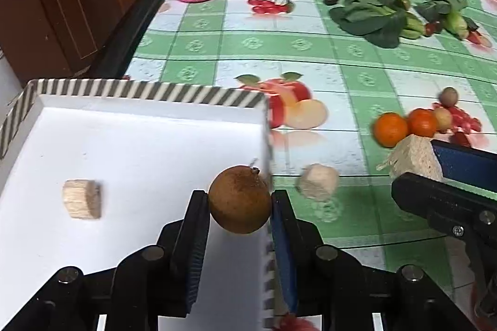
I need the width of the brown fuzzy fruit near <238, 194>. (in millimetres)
~24 millimetres
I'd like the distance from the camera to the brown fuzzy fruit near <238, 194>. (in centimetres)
~10.6 centimetres
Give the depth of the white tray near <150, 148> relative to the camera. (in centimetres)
~22.3 centimetres
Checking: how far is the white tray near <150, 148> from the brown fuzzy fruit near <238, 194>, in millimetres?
~137 millimetres
